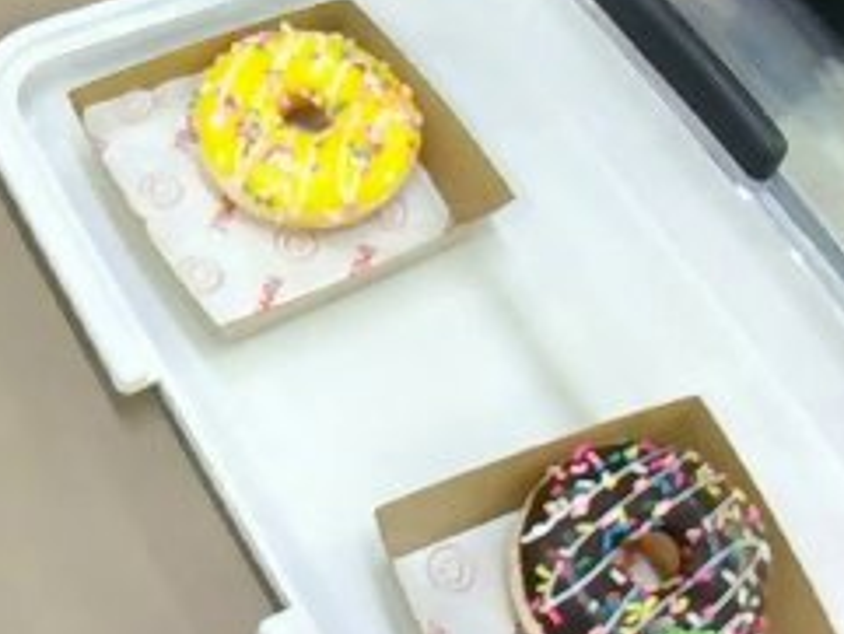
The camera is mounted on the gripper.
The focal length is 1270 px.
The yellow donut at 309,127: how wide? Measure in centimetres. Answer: Something like 9.2 centimetres.
